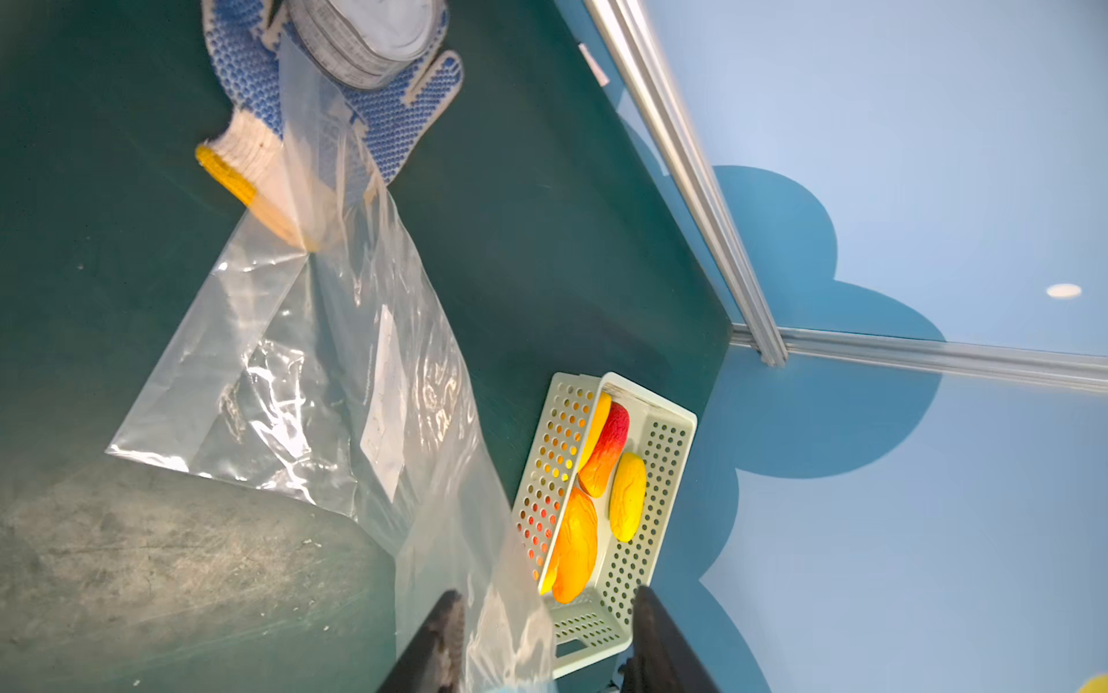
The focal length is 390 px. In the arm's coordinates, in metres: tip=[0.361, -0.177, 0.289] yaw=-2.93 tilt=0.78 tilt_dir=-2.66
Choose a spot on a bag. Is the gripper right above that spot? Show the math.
Bag: at (306, 395)
Going straight down, the gripper lands at: (291, 370)
Offset right in the image ≈ 0.005 m
Offset up in the image ≈ -0.019 m
Image right, in the arm's axes = (cos(yaw), sin(yaw)) = (cos(-2.93), sin(-2.93)) = (-0.978, -0.210)
Image up, in the arm's axes = (-sin(yaw), cos(yaw)) = (0.210, -0.978)
Move = offset right × image right + offset up × image up = 0.005 × (-0.978, -0.210) + (-0.019) × (0.210, -0.978) = (-0.009, 0.018) m
Target = tip + move = (0.361, -0.177) + (-0.009, 0.018) = (0.352, -0.159) m
Length of the move = √((-0.009)² + 0.018²) = 0.02012 m
Lined up (within 0.02 m)? 0.02012 ≥ 0.02, so no
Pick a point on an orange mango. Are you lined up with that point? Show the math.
Orange mango: at (594, 474)
Going straight down, the gripper lands at: (291, 370)
Offset right in the image ≈ 0.290 m
Offset up in the image ≈ -0.173 m
Image right, in the arm's axes = (cos(yaw), sin(yaw)) = (cos(-2.93), sin(-2.93)) = (-0.978, -0.210)
Image up, in the arm's axes = (-sin(yaw), cos(yaw)) = (0.210, -0.978)
Move = offset right × image right + offset up × image up = 0.290 × (-0.978, -0.210) + (-0.173) × (0.210, -0.978) = (-0.320, 0.108) m
Target = tip + move = (0.361, -0.177) + (-0.320, 0.108) = (0.041, -0.069) m
Length of the move = √((-0.320)² + 0.108²) = 0.338 m
Lined up (within 0.02 m)? 0.338 ≥ 0.02, so no
